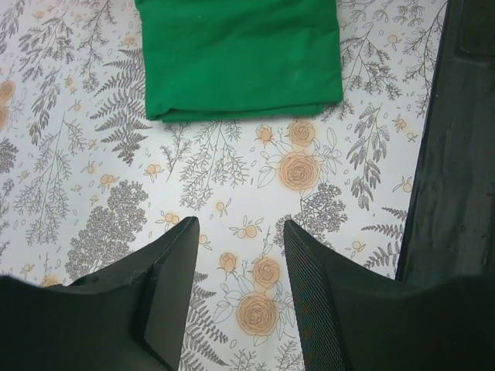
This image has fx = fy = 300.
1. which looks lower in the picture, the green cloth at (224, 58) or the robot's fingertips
the robot's fingertips
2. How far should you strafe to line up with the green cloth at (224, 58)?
left: 17 millimetres
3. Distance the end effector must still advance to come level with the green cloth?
around 218 millimetres
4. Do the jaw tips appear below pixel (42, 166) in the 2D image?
yes
